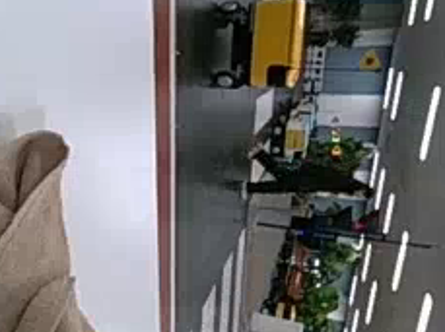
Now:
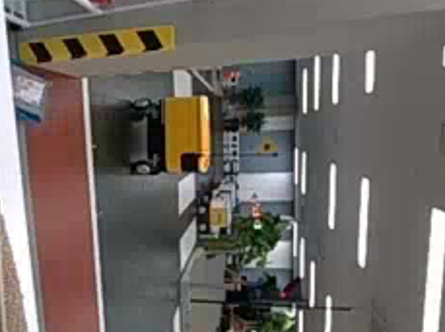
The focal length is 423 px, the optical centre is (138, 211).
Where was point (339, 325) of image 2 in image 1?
[413, 262]
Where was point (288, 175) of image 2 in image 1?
[377, 98]
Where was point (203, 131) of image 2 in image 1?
[295, 40]
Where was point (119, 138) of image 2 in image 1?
[202, 46]
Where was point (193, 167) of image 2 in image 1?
[280, 82]
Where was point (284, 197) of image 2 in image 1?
[368, 122]
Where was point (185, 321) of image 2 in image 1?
[249, 243]
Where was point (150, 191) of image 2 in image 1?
[229, 106]
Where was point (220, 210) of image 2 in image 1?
[297, 133]
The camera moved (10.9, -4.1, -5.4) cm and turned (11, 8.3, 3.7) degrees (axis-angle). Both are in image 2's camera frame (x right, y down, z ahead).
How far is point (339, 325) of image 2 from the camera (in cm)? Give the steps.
In image 1: (413, 262)
Lens distortion: small
Without the rotation = (413, 262) rotated by (-11, -8.3, -3.7) degrees = (346, 324)
Disparity in x = 346 − 339 = 7 px, too small to triangulate
Depth by eye ≈ 732.4 cm
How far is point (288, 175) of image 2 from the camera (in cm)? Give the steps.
In image 1: (377, 98)
Lens distortion: small
Without the rotation = (377, 98) rotated by (-11, -8.3, -3.7) degrees = (291, 175)
Disparity in x = 291 − 288 = 3 px, too small to triangulate
Depth by eye ≈ 1062.2 cm
